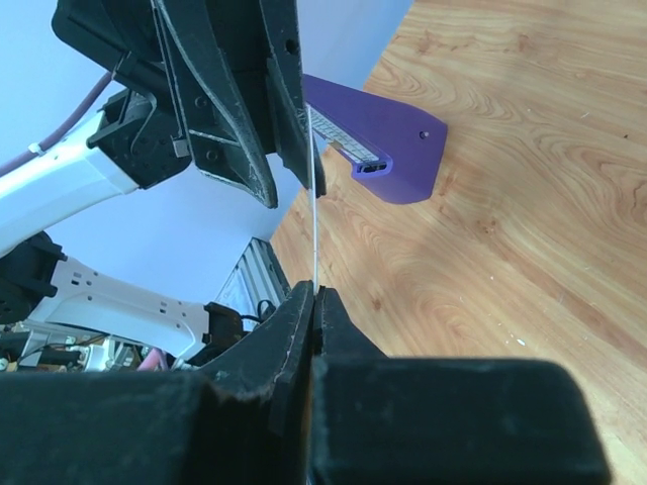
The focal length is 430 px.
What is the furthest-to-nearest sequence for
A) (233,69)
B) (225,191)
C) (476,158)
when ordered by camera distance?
1. (225,191)
2. (476,158)
3. (233,69)

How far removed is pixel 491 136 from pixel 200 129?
357 mm

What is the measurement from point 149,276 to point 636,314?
81.7 cm

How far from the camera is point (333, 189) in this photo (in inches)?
28.44

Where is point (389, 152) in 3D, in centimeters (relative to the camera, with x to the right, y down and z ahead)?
(7.7, -10.5, 50.2)

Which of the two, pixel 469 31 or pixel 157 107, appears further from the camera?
pixel 469 31

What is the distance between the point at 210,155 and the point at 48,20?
564 mm

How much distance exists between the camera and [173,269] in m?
0.893

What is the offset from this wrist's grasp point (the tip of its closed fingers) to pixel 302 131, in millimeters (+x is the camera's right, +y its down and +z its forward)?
(-8, -72, 64)

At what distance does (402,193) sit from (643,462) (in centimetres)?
35.1

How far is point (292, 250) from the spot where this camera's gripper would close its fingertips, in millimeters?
621

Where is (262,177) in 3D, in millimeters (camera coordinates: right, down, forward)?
(-28, -30, 203)

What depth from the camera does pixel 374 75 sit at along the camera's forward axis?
0.736 metres

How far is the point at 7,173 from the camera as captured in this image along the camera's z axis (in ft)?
1.215

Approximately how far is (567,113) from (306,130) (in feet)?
1.062

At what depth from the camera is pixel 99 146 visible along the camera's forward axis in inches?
13.00

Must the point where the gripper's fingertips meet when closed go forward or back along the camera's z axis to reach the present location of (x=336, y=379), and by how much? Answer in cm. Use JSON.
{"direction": "back", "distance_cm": 11.6}

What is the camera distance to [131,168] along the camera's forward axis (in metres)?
0.345

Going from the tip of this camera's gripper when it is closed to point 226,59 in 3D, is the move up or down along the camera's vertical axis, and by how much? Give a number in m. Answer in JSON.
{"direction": "up", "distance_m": 0.106}

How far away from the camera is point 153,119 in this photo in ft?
1.032

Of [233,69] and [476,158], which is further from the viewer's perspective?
[476,158]

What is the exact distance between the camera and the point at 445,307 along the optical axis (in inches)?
17.95

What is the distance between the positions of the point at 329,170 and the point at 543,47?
383 mm

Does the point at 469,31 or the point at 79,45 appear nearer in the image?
the point at 79,45

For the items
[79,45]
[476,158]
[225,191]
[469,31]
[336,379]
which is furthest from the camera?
[225,191]

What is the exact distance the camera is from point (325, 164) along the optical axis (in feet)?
2.531

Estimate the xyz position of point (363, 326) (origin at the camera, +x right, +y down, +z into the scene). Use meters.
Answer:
(0.051, 0.107, 0.552)
